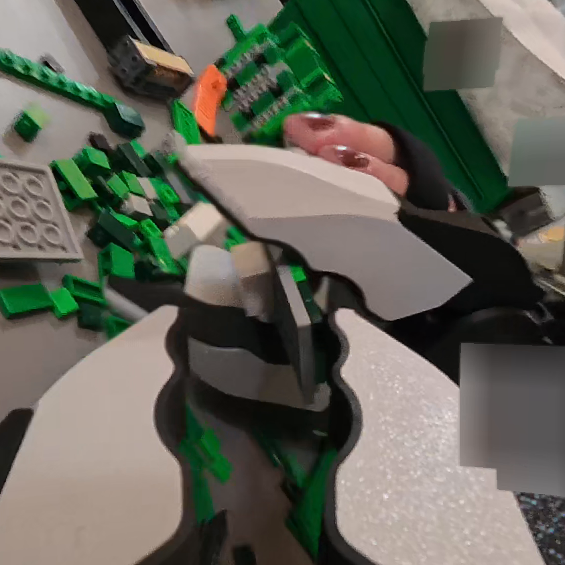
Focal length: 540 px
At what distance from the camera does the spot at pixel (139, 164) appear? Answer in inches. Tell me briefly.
The depth is 9.3 in.

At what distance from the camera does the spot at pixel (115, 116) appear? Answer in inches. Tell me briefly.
The depth is 9.7 in.

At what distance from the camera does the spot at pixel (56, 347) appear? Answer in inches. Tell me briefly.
The depth is 6.1 in.

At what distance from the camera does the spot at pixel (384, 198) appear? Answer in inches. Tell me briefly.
The depth is 5.7 in.

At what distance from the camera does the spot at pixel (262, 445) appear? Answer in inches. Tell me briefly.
The depth is 8.4 in.

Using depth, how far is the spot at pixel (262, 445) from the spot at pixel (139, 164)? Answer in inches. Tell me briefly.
That's roughly 5.1 in.

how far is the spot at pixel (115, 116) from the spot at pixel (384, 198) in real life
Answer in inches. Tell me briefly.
Just about 6.0 in.

